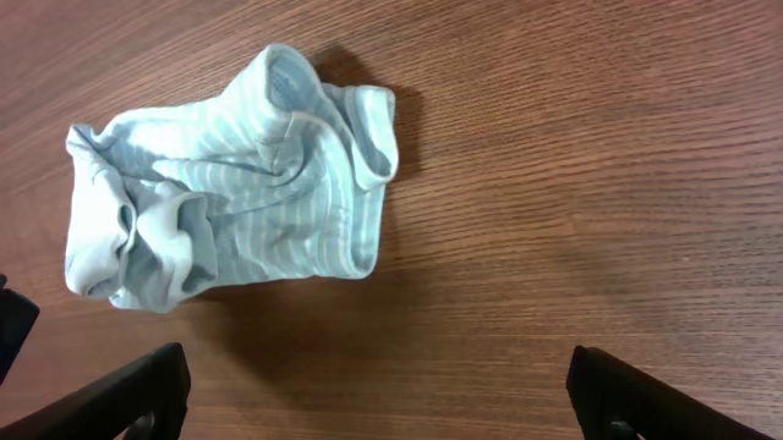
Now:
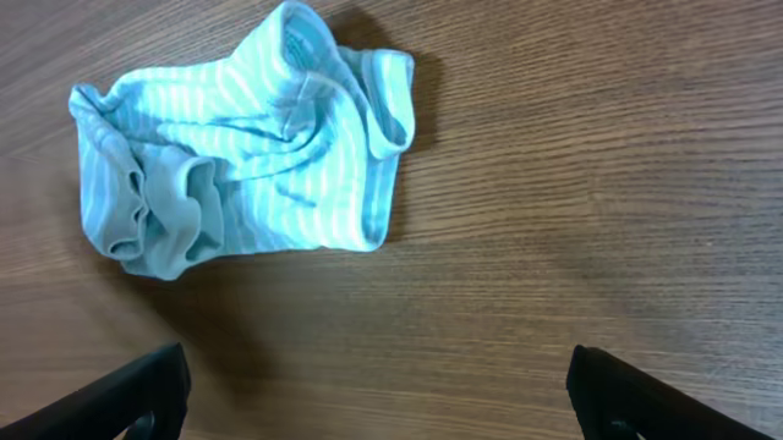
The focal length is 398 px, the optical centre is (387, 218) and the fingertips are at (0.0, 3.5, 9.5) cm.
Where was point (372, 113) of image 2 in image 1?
[357, 146]
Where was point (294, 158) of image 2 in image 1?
[284, 191]
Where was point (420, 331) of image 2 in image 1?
[414, 355]
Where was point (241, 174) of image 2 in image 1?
[233, 207]
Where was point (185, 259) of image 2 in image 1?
[181, 291]
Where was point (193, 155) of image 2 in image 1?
[186, 191]
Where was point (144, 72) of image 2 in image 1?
[137, 112]
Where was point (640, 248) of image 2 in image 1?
[620, 265]
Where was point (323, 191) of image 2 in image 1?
[312, 221]
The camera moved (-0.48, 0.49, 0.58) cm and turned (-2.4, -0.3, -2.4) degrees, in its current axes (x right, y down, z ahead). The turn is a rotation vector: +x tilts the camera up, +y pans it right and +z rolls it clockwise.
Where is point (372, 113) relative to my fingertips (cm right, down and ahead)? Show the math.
In image 1: (357, 146)
Lens distortion: small
Corrected for the turn = (357, 146) rotated by (2.4, 0.3, 2.4) degrees = (362, 128)
Parallax in y = 128 − 113 = 15 px
Pixels from centre = 128 − 218 = -90 px
Depth = (focal length × move down − pixels from centre × move ahead) ÷ parallax = (398 × 0.49 − (-90) × 0.58) ÷ 15 = (195.02 − (-52.2)) ÷ 15 = 247.22 ÷ 15 = 16.5 cm
Right of the camera = (x − centre x) × depth ÷ focal length = (372 − 387) × 16.5 ÷ 398 = -0.6 cm
Down from the camera = (y − centre y) × depth ÷ focal length = (113 − 218) × 16.5 ÷ 398 = -4.4 cm
Offset = (right, down, depth) − fingertips = (-0.6, -4.4, 16.5) − (0.0, 3.5, 9.5) = (-0.6, -7.9, 7.0) cm
Between the fingers? no
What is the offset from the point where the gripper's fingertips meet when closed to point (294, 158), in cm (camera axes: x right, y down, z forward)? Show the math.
In image 1: (284, 191)
Lens distortion: small
Corrected for the turn = (284, 191) rotated by (2.4, 0.3, 2.4) degrees = (287, 170)
Parallax in y = 170 − 158 = 12 px
Pixels from centre = 170 − 218 = -48 px
Depth = (focal length × move down − pixels from centre × move ahead) ÷ parallax = (398 × 0.49 − (-48) × 0.58) ÷ 12 = (195.02 − (-27.84)) ÷ 12 = 222.86 ÷ 12 = 18.6 cm
Right of the camera = (x − centre x) × depth ÷ focal length = (294 − 387) × 18.6 ÷ 398 = -4.3 cm
Down from the camera = (y − centre y) × depth ÷ focal length = (158 − 218) × 18.6 ÷ 398 = -2.8 cm
Offset = (right, down, depth) − fingertips = (-4.3, -2.8, 18.6) − (0.0, 3.5, 9.5) = (-4.3, -6.3, 9.1) cm
Between the fingers? no
